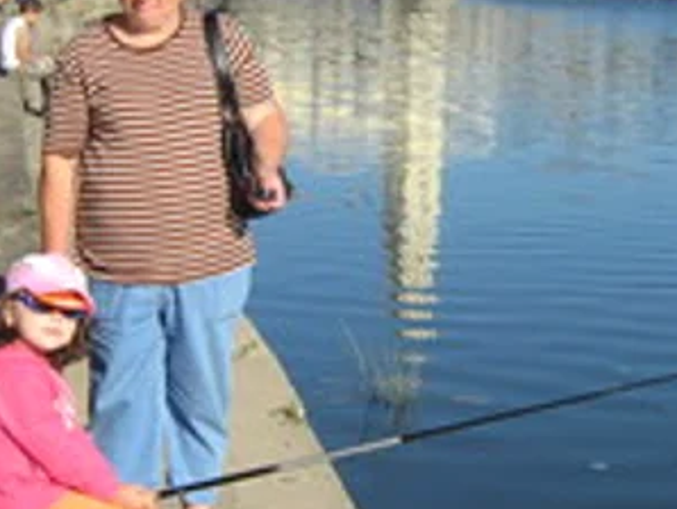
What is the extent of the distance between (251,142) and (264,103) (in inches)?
4.9

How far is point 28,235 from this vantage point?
7604 millimetres

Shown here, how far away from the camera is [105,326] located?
4.86m

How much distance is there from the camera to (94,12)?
87.2 ft

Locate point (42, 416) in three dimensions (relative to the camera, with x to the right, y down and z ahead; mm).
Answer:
(-680, 374, 4317)

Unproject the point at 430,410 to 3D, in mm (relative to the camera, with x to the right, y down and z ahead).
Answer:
(450, 762, 9008)

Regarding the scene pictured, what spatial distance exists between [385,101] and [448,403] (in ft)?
54.7

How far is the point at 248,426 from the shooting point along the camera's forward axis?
24.3 feet

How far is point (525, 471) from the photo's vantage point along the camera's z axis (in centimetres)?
808

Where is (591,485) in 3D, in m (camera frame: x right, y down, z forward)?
(1.09, 1.00, 7.89)

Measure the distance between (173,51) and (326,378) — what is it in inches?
204

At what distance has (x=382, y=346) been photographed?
10391 millimetres

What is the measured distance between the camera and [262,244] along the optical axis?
542 inches

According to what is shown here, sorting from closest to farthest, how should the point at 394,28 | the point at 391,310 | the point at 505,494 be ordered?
the point at 505,494 → the point at 391,310 → the point at 394,28

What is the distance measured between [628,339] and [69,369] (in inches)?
182

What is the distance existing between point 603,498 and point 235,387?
5.37 ft

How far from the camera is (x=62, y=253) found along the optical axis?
4.78m

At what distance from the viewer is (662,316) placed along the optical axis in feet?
36.9

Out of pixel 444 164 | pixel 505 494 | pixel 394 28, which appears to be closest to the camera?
pixel 505 494

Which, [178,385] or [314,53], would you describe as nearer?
[178,385]

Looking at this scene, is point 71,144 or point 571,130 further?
point 571,130

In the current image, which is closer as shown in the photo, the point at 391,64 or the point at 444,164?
the point at 444,164

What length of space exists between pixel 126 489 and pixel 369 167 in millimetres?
13993
